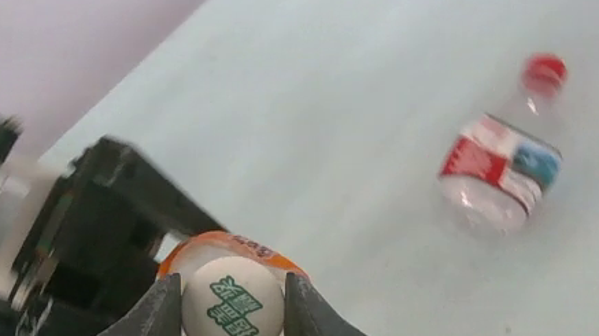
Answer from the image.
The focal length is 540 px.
With the red cap at <543, 76> as the fixed target, is the red-and-white label moved down or up in the image?
=> up
Please say whether the red cap at <543, 76> is narrow enough for gripper fingers that open to 7.8 centimeters. (yes/no)
=> yes
